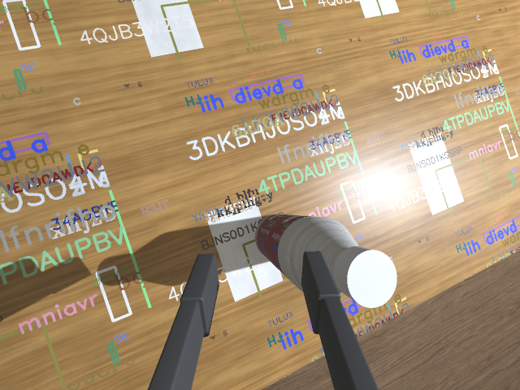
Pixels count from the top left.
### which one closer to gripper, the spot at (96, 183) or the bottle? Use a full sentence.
Of the spot at (96, 183) and the bottle, the one the claw is nearest to is the bottle.

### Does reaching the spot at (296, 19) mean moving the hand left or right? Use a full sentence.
From the hand's current position, the spot at (296, 19) is to the right.

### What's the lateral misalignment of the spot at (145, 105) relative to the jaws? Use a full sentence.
Relative to the jaws, the side-to-side position of the spot at (145, 105) is 142 mm left.

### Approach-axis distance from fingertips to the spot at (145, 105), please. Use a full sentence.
Along the gripper's pointing direction, the spot at (145, 105) lies ahead of the fingertips by 212 mm.

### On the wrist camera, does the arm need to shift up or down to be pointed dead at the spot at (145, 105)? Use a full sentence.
Seen from the hand camera, aiming at the spot at (145, 105) calls for a shift up.

